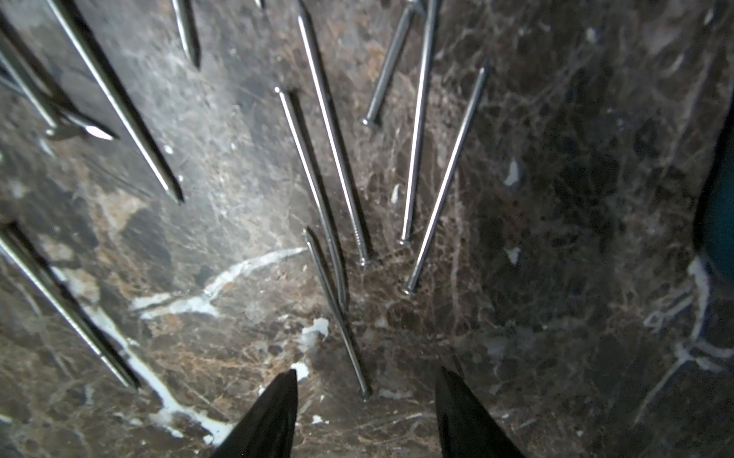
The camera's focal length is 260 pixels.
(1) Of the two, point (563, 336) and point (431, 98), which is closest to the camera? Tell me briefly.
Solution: Point (431, 98), I think.
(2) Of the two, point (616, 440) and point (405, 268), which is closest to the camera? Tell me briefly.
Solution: Point (405, 268), I think.
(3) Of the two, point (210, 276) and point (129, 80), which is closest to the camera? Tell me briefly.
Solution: Point (129, 80), I think.
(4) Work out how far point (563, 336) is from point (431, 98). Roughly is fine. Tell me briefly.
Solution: Around 11 centimetres.
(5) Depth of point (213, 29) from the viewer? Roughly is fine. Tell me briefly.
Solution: Somewhere near 7 centimetres.
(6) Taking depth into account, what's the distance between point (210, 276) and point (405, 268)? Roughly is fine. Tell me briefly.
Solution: 7 centimetres
